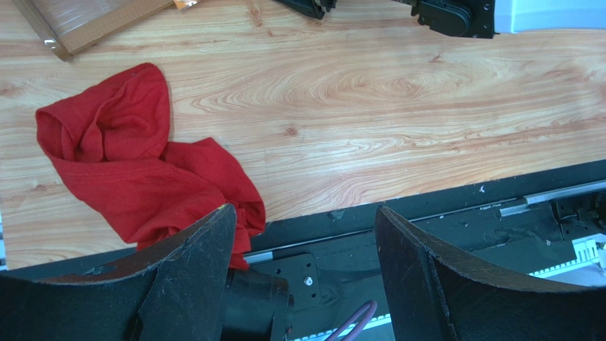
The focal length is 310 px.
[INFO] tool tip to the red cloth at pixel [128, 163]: 26.0 centimeters
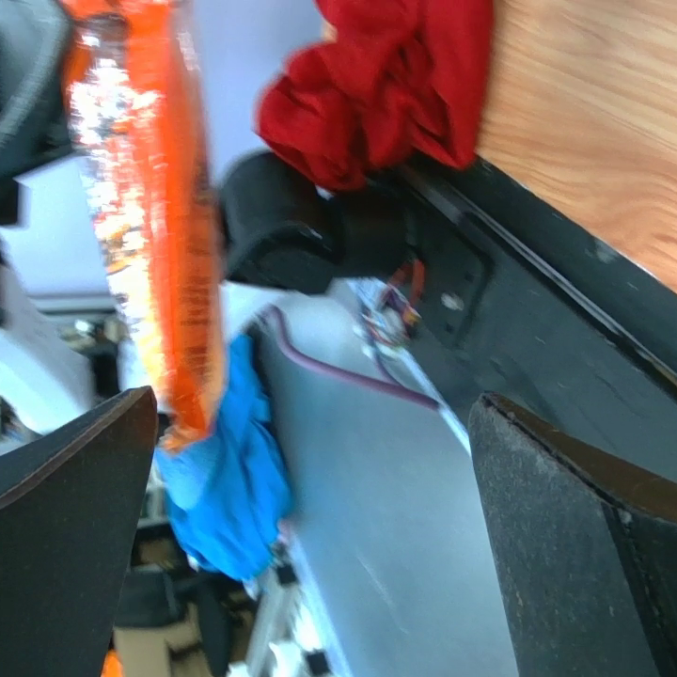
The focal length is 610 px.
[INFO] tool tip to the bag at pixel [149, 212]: 6.3 centimeters
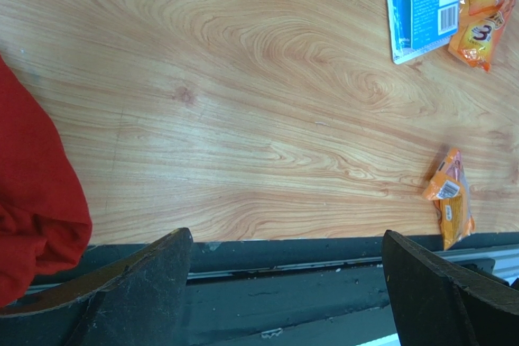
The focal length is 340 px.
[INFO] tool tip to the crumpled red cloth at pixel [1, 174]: 15.7 centimeters
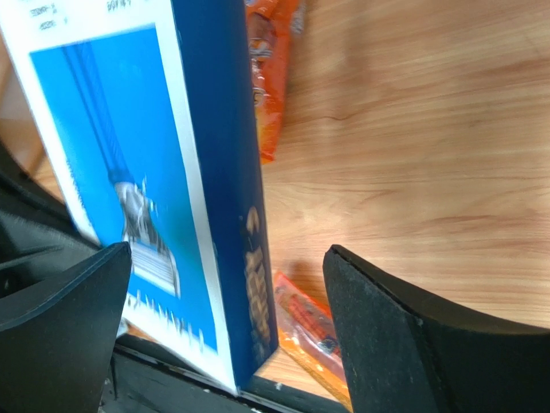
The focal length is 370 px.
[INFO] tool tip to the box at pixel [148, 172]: 4.2 centimeters
